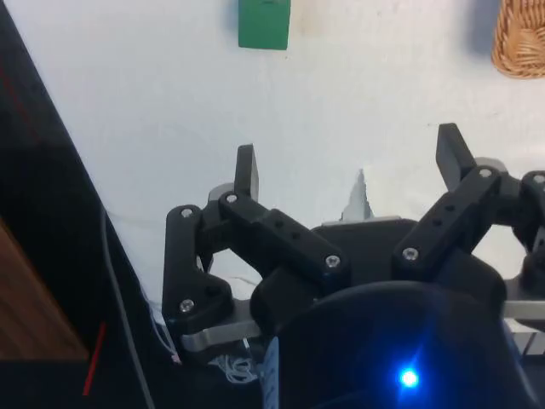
From the viewpoint of this shot, is the surface at <440, 113> under 100 cm away? True or false?
true
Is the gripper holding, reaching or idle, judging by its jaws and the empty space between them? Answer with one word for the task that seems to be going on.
Reaching
What's the depth of the green block at pixel <263, 25> in this frame, in cm? Tell me briefly.
Approximately 50 cm.
How far would I have to move to get from the green block at pixel <263, 25> to the wicker basket at pixel <519, 52> in a straight line, in cm? Tell me briefly.
My estimate is 26 cm.
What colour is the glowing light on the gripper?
Bright blue
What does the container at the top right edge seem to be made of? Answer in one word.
Wicker
